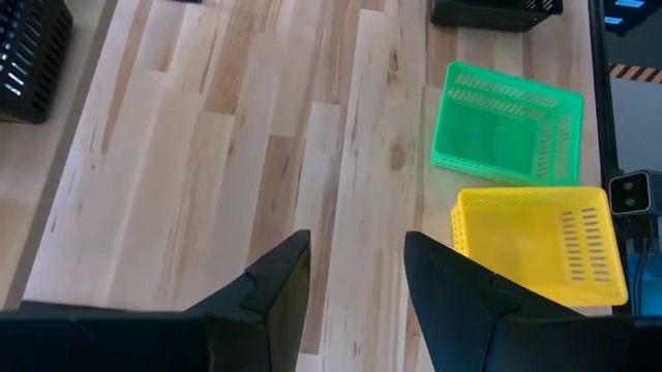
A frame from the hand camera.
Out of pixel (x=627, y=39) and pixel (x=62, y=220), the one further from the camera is pixel (x=627, y=39).
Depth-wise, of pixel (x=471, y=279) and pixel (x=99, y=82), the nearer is pixel (x=471, y=279).
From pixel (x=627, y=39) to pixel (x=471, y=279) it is 82.9 cm.
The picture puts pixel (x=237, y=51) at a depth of 42.0 cm.
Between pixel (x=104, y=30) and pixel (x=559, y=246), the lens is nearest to pixel (x=104, y=30).
